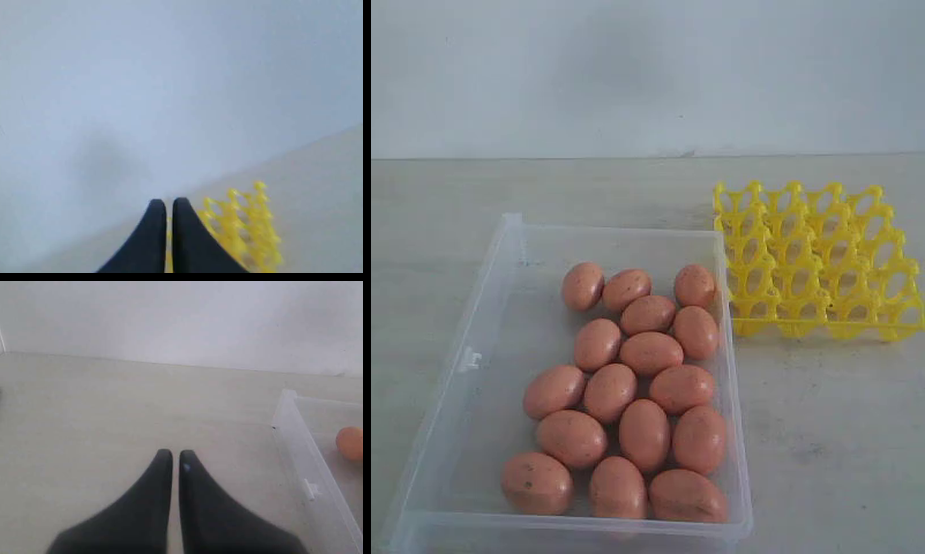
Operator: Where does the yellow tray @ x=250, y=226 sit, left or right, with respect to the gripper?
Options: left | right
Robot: right
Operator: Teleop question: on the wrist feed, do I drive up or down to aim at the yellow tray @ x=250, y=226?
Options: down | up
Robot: down
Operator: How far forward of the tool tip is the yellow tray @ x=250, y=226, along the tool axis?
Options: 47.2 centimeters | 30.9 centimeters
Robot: 30.9 centimeters
